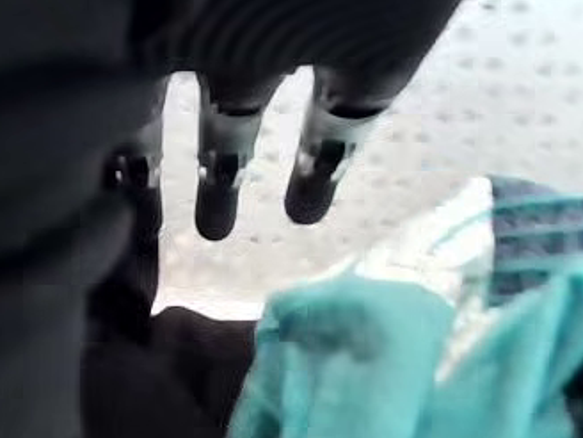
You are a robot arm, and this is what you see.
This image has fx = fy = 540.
**Question:** So which is further, the spot at pixel (326,63) or the spot at pixel (18,390)? Format: JSON
**Answer:** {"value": "spot at pixel (326,63)"}

**Question:** So which is further, the spot at pixel (111,373) or the spot at pixel (16,355)? Format: JSON
**Answer:** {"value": "spot at pixel (111,373)"}

**Question:** Let me know the depth of the spot at pixel (11,433). Report lengths in inches. Format: JSON
**Answer:** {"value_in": 2.0}

**Question:** Tell me how far into the scene the spot at pixel (118,210) sits, measured from the camera. Report lengths in inches. Format: JSON
**Answer:** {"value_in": 2.4}

